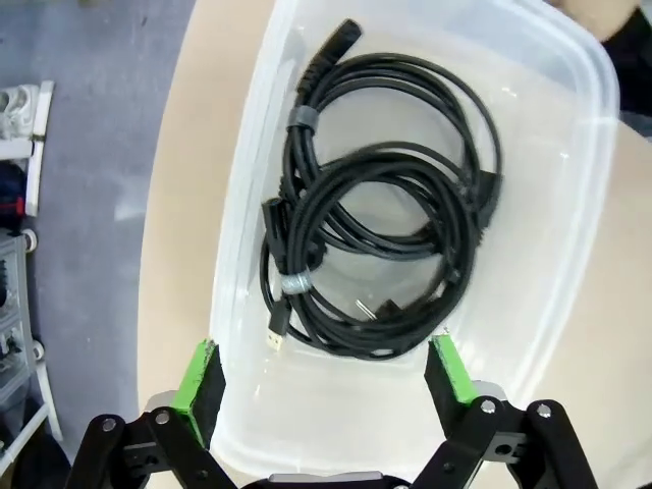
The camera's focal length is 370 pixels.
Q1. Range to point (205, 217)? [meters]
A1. 0.286

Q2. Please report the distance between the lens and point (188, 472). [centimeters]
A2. 7.2

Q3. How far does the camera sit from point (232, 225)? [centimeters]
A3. 16.9

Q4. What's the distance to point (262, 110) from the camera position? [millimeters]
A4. 159

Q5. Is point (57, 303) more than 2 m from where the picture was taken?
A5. No

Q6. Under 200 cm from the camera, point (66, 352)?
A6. Yes

